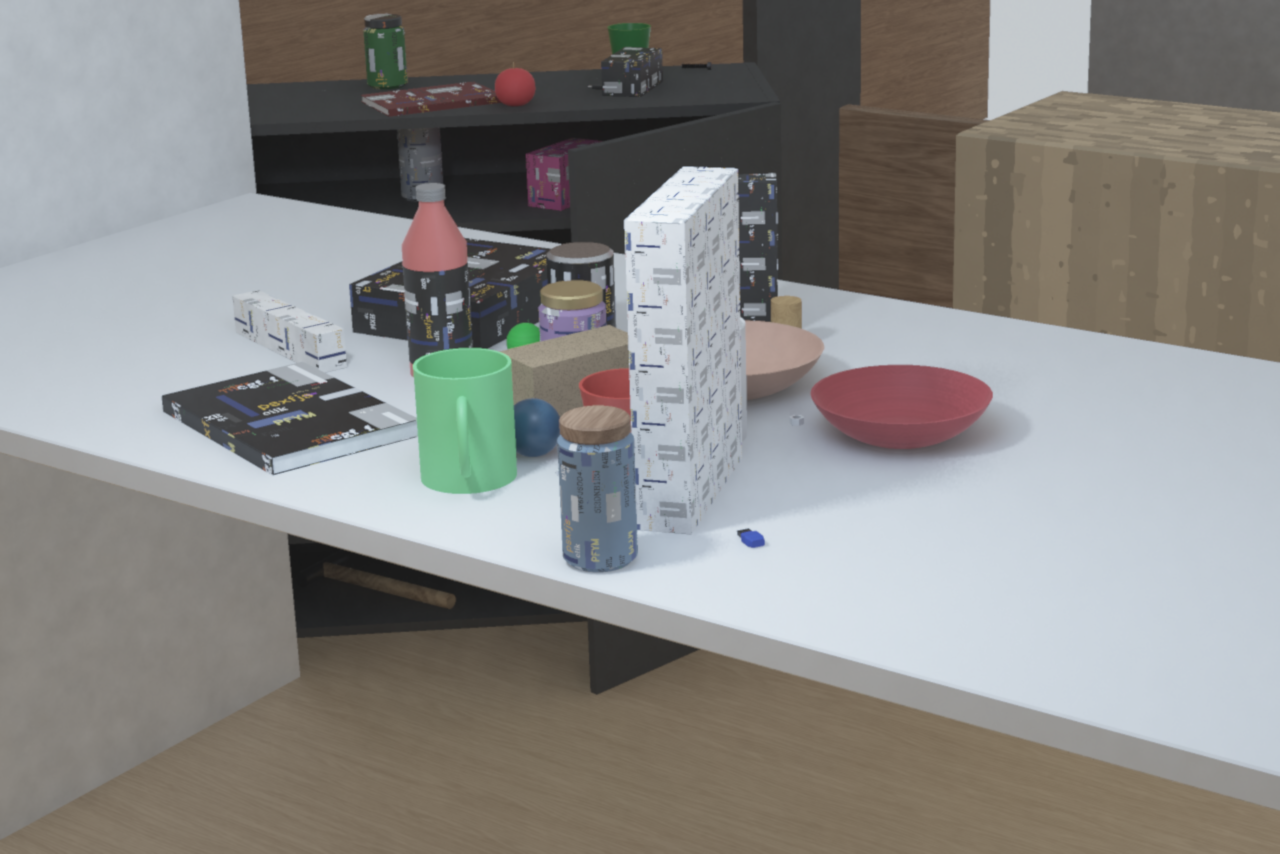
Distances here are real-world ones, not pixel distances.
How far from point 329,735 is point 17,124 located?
1.008m

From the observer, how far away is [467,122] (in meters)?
3.328

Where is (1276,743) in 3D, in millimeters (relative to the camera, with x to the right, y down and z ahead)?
(449, 223, 1566)

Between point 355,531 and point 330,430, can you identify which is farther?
point 330,430

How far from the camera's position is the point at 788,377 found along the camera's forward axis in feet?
7.370

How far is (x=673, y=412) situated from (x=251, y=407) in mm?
539

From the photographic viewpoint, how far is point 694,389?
6.325 feet

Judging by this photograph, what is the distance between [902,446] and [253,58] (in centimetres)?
300.5

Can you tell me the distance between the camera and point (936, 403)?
221.5 cm

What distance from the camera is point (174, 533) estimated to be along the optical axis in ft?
10.451

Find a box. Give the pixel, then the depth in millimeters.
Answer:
(684,346), 1894 millimeters

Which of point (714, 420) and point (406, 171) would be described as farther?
point (406, 171)

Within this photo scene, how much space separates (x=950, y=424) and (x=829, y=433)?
0.464ft

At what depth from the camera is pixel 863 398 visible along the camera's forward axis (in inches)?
87.61

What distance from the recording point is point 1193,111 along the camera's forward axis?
3.319m

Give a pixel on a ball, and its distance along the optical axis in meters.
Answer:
[535,427], 2.113 meters

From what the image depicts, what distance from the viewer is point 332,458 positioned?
215.7 centimetres

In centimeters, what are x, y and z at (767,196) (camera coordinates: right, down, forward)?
(13.8, -25.0, 240.9)

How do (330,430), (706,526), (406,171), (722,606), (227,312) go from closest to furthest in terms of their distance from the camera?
1. (722,606)
2. (706,526)
3. (330,430)
4. (227,312)
5. (406,171)
